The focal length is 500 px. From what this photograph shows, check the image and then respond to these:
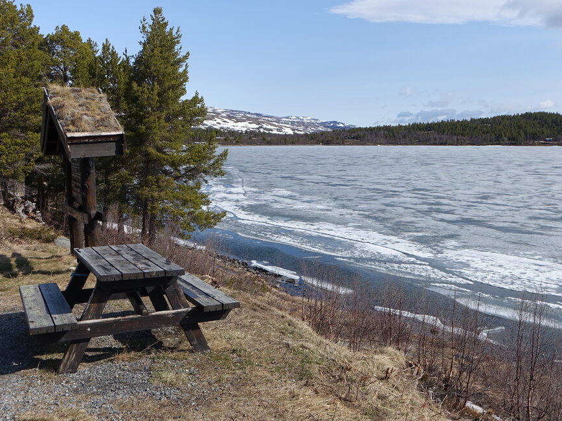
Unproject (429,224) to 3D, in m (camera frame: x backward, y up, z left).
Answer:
(-22.93, -0.63, -6.87)

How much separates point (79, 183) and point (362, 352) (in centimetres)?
514

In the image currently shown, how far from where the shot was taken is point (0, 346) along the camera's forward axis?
5851mm

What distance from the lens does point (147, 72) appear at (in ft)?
59.1

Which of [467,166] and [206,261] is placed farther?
[467,166]

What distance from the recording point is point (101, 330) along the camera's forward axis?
515 cm

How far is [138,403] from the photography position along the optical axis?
4.60 metres

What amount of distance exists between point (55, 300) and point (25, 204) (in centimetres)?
1515

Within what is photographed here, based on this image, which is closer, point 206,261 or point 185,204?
point 206,261

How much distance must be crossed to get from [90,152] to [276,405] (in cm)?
460

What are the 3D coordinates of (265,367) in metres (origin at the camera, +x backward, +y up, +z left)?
(-5.54, -1.71, 0.17)

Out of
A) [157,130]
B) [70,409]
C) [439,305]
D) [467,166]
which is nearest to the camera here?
[70,409]

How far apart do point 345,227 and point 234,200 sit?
37.8 ft

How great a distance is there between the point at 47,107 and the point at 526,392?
9.07m

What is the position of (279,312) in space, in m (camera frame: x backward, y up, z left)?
(-8.79, -1.76, 0.02)

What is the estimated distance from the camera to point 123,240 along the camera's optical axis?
1521 cm

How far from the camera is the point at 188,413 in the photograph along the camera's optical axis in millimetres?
4448

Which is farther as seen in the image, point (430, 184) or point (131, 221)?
point (430, 184)

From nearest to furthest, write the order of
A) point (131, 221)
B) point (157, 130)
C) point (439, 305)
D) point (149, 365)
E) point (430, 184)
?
point (149, 365)
point (439, 305)
point (157, 130)
point (131, 221)
point (430, 184)

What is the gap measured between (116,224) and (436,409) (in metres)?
15.7

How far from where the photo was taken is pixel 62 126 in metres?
7.25

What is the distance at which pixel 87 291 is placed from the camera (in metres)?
7.05

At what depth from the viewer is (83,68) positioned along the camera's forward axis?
18444mm
